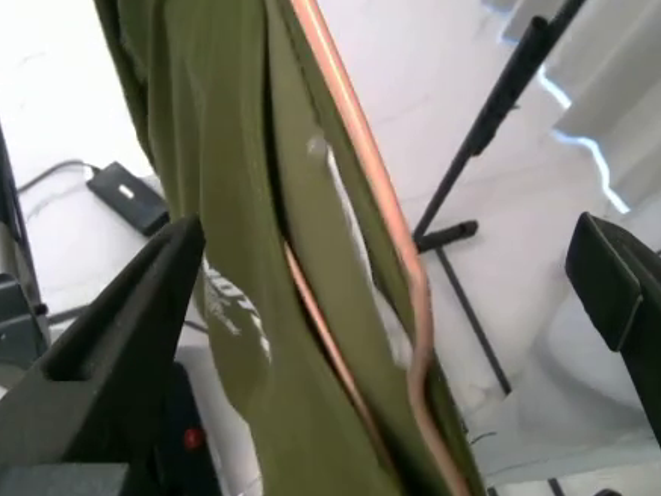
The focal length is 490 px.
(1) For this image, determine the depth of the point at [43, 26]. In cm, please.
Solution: That's 142.2 centimeters.
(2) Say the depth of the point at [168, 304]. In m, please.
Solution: I'd estimate 0.120 meters.
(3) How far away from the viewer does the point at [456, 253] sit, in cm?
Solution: I'd estimate 130.9 centimeters.
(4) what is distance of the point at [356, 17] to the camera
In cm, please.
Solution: Roughly 159.3 centimeters.
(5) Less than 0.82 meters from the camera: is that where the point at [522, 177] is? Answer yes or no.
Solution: No.
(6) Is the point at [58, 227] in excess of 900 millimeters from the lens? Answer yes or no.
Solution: Yes.
